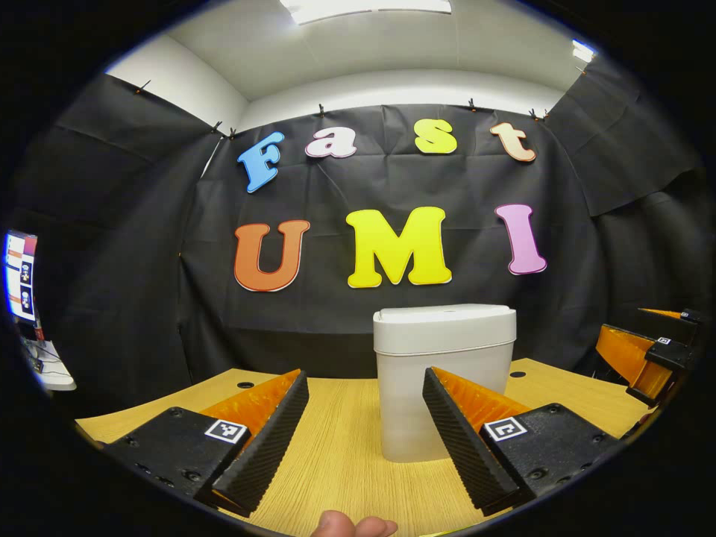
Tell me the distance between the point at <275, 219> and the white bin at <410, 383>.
0.78 m
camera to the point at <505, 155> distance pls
0.74 m
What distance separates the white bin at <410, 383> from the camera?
0.24 m
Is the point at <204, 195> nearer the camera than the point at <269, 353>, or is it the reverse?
the point at <269, 353>
